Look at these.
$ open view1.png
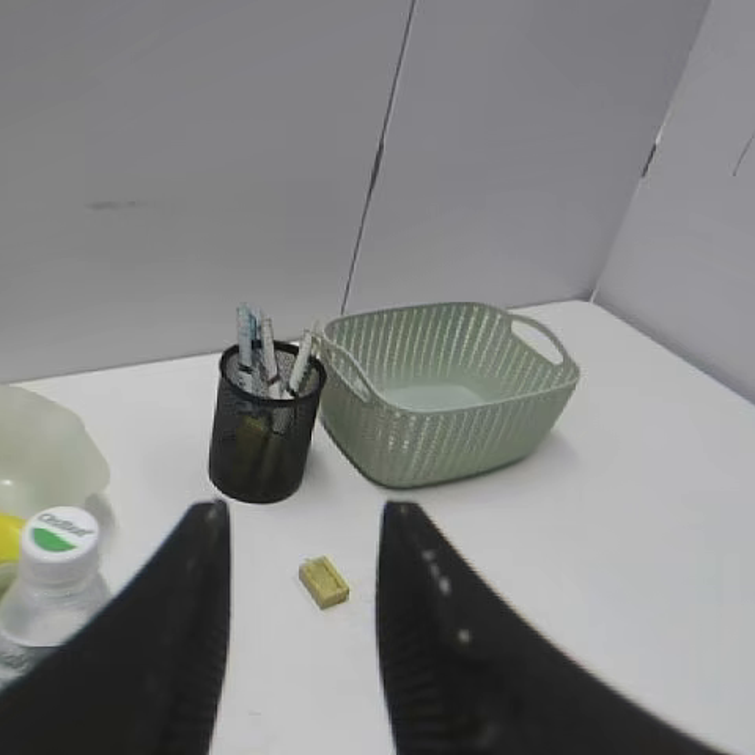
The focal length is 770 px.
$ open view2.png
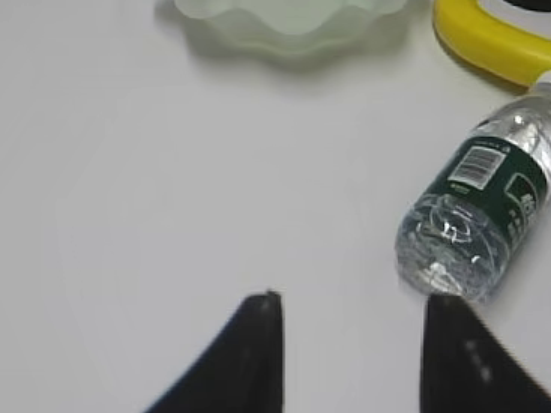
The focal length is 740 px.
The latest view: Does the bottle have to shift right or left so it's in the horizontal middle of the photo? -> Left
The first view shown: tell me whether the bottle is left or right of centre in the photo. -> Left
